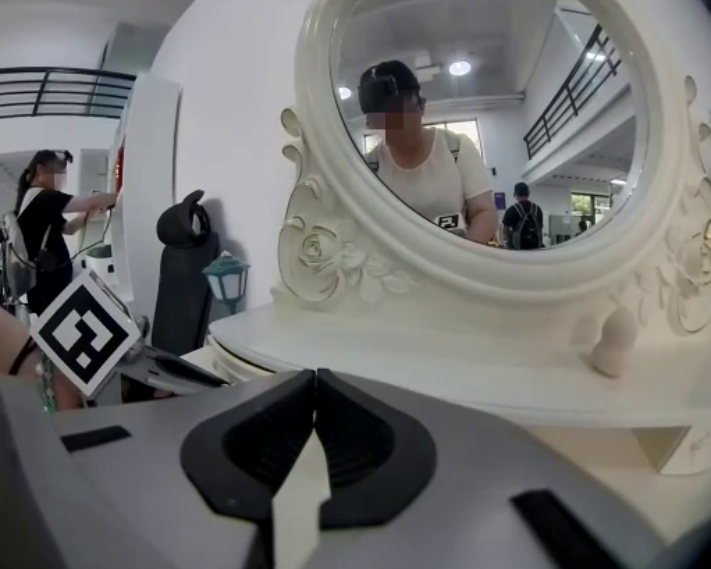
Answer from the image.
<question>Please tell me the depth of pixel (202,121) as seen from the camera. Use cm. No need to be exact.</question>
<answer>54 centimeters</answer>
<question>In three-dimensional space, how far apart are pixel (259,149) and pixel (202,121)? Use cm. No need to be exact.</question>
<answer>48 centimeters</answer>
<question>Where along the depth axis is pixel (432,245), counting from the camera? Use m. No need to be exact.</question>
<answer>0.22 meters</answer>
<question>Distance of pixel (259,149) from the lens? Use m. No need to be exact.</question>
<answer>0.42 meters</answer>
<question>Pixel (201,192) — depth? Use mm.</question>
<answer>495 millimeters</answer>
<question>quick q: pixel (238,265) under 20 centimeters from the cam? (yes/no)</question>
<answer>No</answer>
